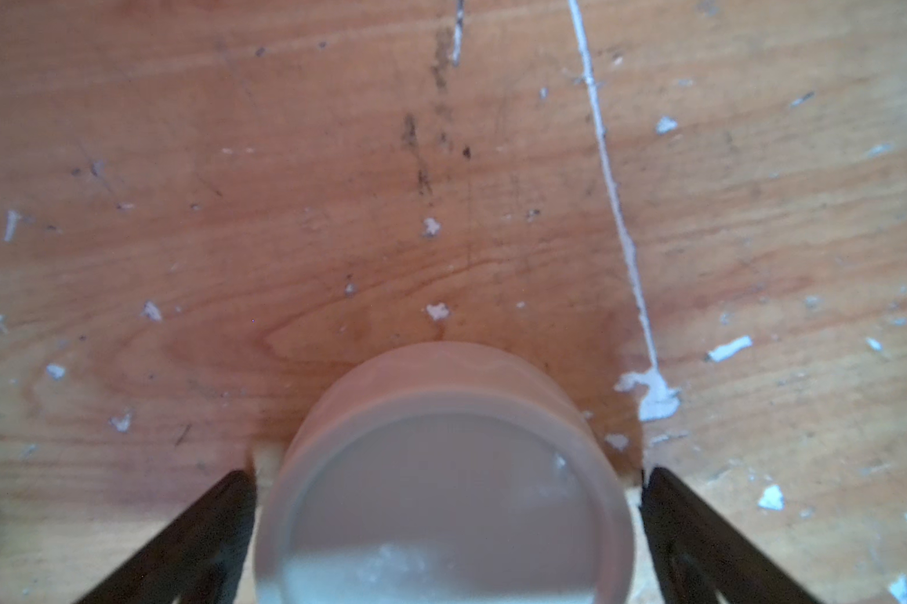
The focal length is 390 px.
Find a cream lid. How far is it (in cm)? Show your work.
Position in the image: (443, 510)
Endpoints: (272, 484), (620, 484)
Size in pixels = 620 − 272 = 348 px
Real size ≈ 6.8 cm
Depth = focal length × real size ÷ size in pixels = 390 × 6.8 ÷ 348 = 7.6 cm
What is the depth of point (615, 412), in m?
0.096
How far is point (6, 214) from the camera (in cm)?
8.2
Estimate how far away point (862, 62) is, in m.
0.083
